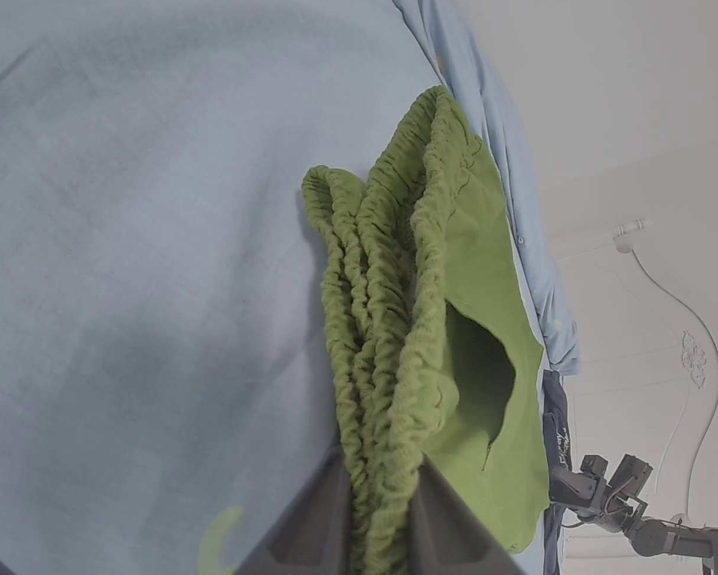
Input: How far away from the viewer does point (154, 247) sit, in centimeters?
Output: 7.1 cm from the camera.
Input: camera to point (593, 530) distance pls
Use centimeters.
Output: 69.7 cm.
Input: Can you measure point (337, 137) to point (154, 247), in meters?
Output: The distance is about 0.115 m.
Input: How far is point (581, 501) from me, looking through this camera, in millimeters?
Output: I'd say 318 mm.
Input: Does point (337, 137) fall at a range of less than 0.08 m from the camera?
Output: No
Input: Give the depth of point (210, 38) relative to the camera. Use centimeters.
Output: 9.6 cm from the camera.
